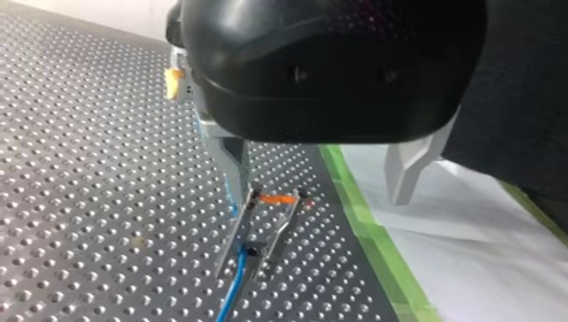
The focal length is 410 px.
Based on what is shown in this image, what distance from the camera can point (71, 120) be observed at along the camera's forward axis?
466mm

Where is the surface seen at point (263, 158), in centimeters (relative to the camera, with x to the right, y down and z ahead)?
(-3.4, -2.0, 54.6)

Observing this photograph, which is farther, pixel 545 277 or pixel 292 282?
pixel 545 277

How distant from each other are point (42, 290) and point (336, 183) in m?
0.370

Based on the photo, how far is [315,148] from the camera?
625 mm

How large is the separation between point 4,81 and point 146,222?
277 mm

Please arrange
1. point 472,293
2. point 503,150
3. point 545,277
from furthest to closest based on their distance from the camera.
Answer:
point 503,150
point 545,277
point 472,293

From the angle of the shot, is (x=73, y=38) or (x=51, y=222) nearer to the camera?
(x=51, y=222)

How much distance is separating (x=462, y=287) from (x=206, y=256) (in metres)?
0.298

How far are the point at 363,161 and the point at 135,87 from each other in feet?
1.188

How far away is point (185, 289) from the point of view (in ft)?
1.101

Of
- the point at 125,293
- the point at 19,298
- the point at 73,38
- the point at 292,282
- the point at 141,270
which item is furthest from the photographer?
the point at 73,38

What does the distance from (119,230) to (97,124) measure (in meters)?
0.177

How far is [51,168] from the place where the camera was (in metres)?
0.398

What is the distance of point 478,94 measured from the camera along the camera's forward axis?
77.4 centimetres

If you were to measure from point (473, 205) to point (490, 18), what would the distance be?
0.343 meters

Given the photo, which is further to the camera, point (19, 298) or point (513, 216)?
point (513, 216)

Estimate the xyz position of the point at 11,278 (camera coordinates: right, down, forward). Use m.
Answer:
(-0.198, 0.075, 0.291)

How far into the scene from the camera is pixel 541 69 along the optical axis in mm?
719

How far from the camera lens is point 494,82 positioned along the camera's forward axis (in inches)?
29.80

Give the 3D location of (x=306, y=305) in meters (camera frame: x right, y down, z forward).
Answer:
(0.016, 0.119, 0.369)

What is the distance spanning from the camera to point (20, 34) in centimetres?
59.2

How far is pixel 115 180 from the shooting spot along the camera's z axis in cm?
41.1
